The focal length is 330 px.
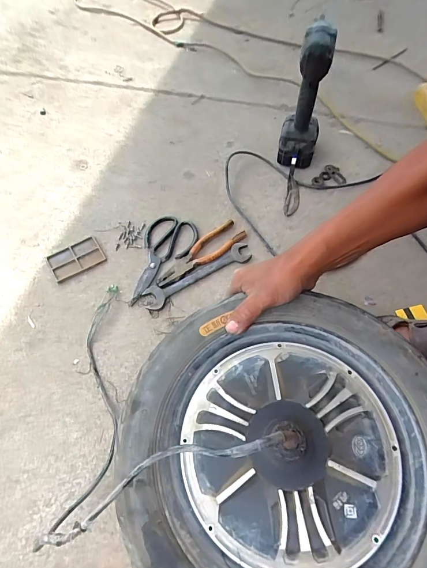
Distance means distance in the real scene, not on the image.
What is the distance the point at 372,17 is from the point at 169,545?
120.4 centimetres

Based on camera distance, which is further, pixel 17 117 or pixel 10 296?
pixel 17 117

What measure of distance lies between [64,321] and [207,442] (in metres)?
0.357

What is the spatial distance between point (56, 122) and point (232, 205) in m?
0.461

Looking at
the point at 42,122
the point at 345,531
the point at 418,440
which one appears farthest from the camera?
the point at 42,122

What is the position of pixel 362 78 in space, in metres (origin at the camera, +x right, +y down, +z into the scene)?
(0.357, -0.494, 0.797)

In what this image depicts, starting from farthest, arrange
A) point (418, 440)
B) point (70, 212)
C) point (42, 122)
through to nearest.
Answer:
point (42, 122) > point (70, 212) > point (418, 440)

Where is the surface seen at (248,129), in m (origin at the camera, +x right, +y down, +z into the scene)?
(0.080, -0.346, 0.747)

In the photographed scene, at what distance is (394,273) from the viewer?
595 millimetres

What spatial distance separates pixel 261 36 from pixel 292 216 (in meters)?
0.488

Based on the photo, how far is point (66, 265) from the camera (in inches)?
24.11

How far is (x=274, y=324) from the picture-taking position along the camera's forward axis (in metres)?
0.406

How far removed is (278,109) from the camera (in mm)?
775

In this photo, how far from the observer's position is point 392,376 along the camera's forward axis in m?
0.357

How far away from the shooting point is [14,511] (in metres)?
0.437

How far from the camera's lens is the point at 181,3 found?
2.556ft

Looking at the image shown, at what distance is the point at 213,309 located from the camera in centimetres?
41.7

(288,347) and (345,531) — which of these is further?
(288,347)

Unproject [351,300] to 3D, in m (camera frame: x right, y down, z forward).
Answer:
(0.241, 0.029, 0.581)

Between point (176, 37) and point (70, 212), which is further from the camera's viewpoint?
point (176, 37)

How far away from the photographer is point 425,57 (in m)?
0.830

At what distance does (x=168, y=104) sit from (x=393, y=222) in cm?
61.4

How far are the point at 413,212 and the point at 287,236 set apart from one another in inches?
11.10
